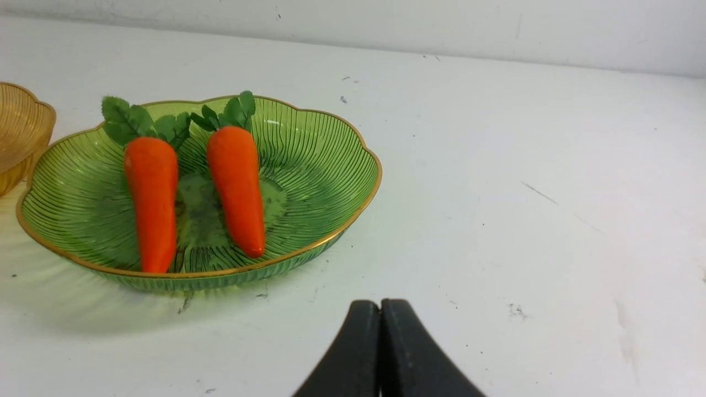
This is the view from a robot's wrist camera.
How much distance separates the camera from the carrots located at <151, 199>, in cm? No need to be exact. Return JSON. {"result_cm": 34}
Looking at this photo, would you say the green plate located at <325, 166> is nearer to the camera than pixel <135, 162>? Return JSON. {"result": false}
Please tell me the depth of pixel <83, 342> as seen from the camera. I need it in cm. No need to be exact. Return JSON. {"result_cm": 28}
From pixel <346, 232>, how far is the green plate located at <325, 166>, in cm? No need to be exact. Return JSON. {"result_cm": 8}
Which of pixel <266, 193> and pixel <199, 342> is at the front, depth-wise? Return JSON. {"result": "pixel <199, 342>"}
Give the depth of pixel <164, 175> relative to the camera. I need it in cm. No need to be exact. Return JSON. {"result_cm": 36}
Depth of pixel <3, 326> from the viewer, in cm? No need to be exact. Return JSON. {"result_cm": 29}
